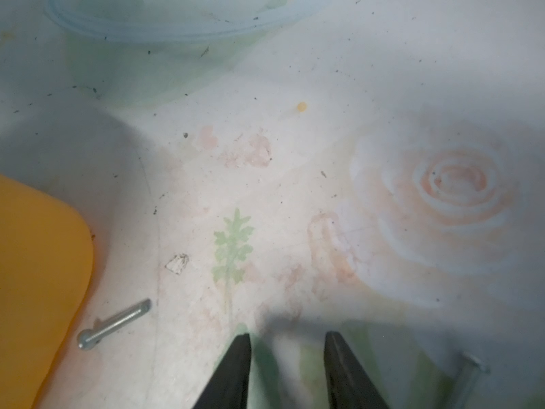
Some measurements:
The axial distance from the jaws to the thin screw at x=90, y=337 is 1.4 cm.
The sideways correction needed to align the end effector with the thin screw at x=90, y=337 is 9.7 cm to the left.
